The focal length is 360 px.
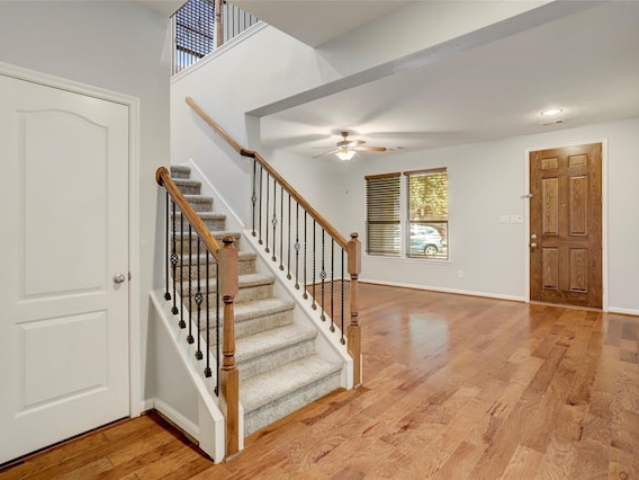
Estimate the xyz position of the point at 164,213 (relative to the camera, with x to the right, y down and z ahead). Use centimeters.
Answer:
(-107, -18, 245)

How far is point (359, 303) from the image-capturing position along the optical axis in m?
5.48

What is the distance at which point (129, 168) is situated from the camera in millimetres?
2266

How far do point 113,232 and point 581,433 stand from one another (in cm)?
303

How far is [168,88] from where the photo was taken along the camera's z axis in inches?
97.4

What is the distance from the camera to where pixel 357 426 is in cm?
217

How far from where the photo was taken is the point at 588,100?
13.3 ft

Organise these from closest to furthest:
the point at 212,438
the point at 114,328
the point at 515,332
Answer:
1. the point at 212,438
2. the point at 114,328
3. the point at 515,332

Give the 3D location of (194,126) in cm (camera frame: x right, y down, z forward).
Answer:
(-154, -138, 434)

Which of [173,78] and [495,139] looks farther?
[495,139]

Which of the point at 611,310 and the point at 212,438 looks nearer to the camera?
the point at 212,438

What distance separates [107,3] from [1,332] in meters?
1.96

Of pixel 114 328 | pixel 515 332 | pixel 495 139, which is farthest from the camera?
pixel 495 139

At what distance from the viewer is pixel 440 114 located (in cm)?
447

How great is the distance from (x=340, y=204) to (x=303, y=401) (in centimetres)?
570

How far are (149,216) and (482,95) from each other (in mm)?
3507

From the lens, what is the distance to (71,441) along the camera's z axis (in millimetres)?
1994

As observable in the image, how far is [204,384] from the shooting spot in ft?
6.46

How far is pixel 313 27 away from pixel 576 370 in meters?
3.45

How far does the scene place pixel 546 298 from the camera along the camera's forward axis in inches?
213

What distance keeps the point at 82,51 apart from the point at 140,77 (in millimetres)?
333

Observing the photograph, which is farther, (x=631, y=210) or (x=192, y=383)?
(x=631, y=210)

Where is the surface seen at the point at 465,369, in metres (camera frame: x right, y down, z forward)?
(1.22, 1.09, 3.04)
